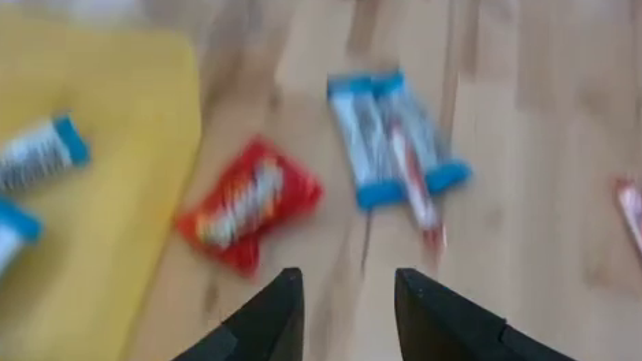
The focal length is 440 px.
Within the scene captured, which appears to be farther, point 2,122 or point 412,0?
point 412,0

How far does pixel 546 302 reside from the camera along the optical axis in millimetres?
259

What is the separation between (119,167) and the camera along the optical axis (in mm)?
289

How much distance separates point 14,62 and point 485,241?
0.330 metres

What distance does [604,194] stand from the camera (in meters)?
0.296

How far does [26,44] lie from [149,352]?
208 millimetres

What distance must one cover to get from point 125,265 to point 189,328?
56 mm

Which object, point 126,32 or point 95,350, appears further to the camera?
point 126,32

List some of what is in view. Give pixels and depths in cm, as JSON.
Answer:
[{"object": "red packet", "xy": [249, 205], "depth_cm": 26.2}]

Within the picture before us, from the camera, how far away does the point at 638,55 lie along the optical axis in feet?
1.168

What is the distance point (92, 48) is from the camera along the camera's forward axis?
0.897 ft

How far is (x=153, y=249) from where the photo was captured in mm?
263

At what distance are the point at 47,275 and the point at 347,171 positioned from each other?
7.62 inches

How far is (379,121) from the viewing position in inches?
11.71

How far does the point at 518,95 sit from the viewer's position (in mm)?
332

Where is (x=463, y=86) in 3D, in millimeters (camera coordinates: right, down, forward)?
(104, -69, 333)

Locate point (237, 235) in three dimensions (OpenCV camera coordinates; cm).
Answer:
(-4.8, 3.2, 25.3)
